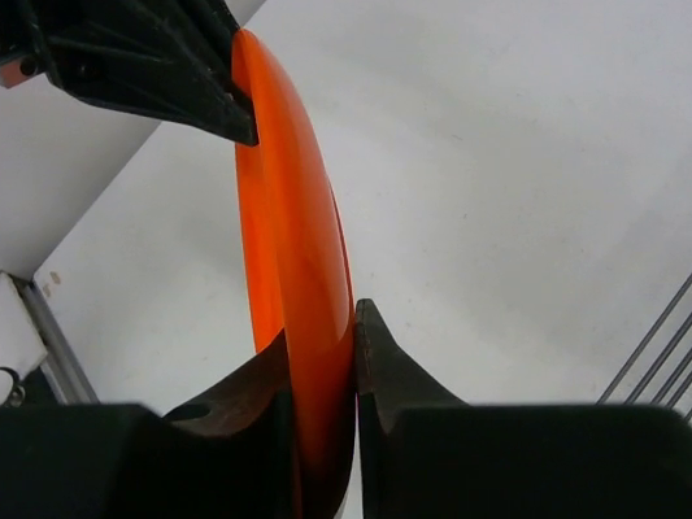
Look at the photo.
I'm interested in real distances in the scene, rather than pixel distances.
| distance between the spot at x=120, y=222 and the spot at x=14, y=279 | 8 in |
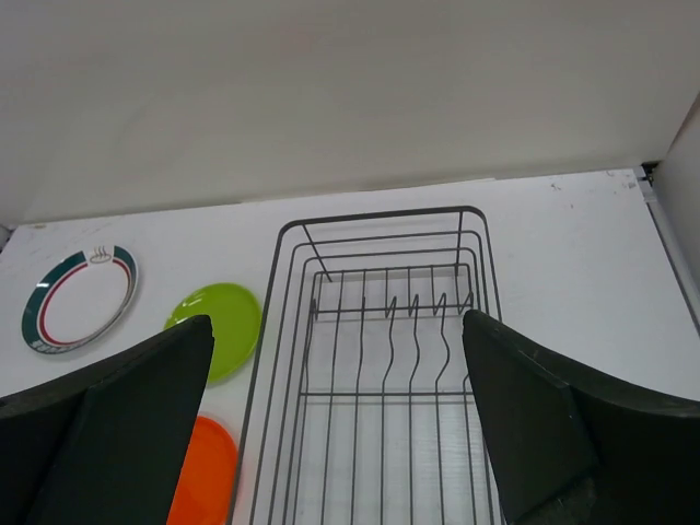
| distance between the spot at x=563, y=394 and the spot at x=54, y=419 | 3 in |
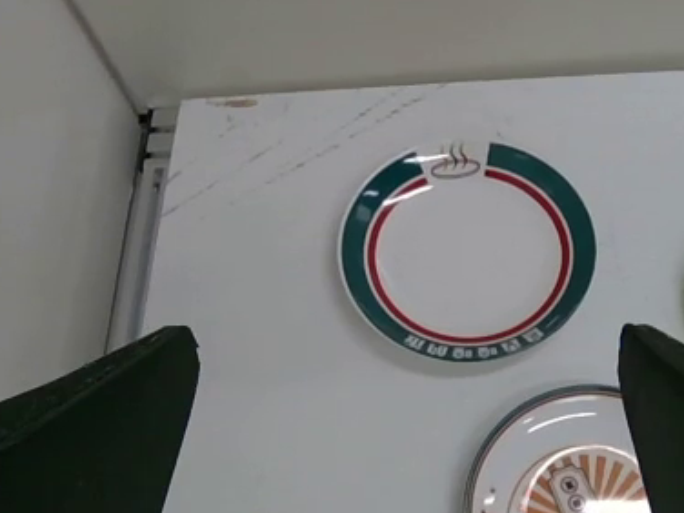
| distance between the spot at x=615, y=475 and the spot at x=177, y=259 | 15 in |
